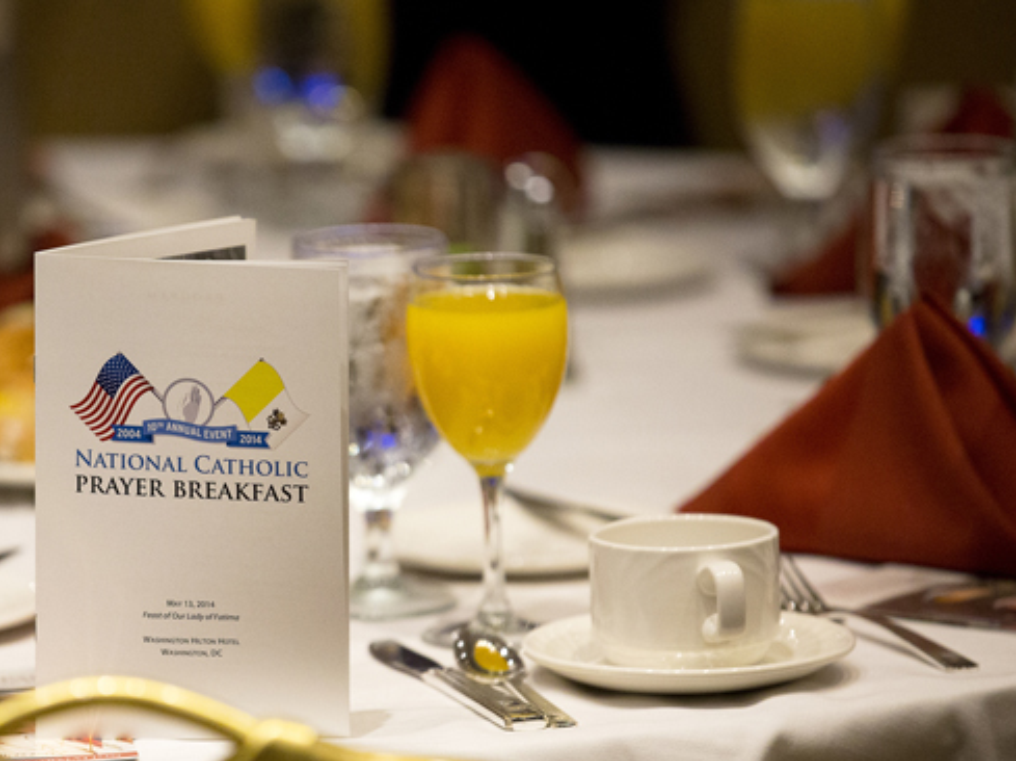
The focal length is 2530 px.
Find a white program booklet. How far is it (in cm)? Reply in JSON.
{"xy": [194, 473], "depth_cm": 110.2}
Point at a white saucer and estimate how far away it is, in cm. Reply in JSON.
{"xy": [776, 664], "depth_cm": 111.3}
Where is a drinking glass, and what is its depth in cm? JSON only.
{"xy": [381, 400], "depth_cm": 127.4}
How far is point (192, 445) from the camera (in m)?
1.100
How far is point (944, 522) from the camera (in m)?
1.286
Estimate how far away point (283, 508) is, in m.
1.098
